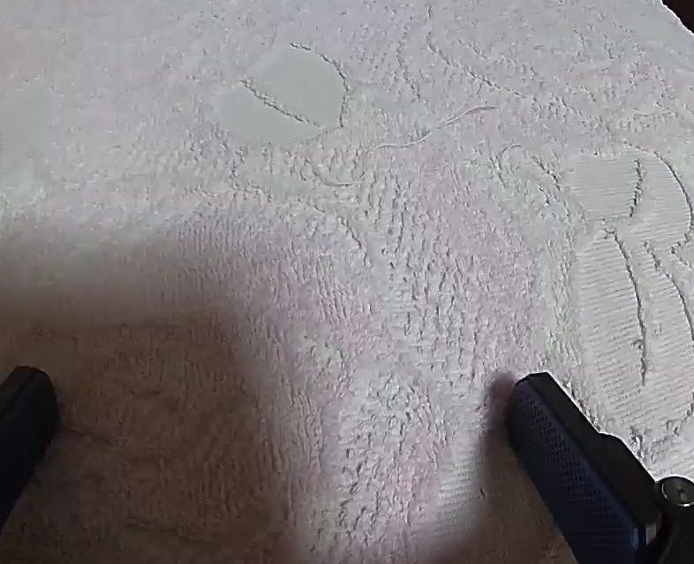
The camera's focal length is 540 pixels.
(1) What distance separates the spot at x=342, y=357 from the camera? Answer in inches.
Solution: Approx. 4.9 inches
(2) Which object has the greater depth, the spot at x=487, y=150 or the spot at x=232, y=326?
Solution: The spot at x=487, y=150
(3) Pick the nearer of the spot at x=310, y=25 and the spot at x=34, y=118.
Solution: The spot at x=34, y=118
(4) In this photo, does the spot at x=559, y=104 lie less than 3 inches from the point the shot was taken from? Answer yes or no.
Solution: No
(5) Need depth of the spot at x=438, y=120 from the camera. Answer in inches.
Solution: Approx. 7.0 inches
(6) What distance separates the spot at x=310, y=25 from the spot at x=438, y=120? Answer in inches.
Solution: Approx. 2.9 inches
